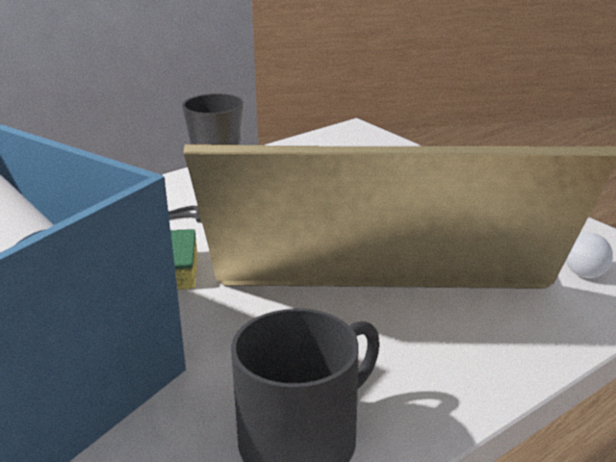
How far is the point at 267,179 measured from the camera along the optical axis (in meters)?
0.578

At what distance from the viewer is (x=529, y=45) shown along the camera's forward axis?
3417 millimetres

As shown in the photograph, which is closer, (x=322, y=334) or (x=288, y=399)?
(x=288, y=399)

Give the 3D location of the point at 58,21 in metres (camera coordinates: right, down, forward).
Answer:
(-0.348, -0.292, 1.071)

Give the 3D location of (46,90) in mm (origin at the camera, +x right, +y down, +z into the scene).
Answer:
(-374, -200, 1099)

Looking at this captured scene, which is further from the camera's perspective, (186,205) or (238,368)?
(186,205)

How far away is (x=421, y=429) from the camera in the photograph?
552 mm

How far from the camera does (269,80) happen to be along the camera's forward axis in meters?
3.323

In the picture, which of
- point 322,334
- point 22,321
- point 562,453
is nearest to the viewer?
point 22,321

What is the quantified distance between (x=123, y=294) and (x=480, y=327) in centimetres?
30.7

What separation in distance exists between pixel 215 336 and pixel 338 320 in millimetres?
162

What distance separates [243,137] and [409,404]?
33.25 inches

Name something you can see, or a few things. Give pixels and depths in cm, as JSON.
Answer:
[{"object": "mug", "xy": [299, 408], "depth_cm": 47.6}, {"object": "cup", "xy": [214, 123], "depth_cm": 87.8}]

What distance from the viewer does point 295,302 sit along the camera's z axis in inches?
27.35

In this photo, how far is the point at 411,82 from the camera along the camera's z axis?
11.220ft

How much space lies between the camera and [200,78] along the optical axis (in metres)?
1.246

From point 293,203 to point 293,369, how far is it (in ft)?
0.425

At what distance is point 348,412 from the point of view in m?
0.502
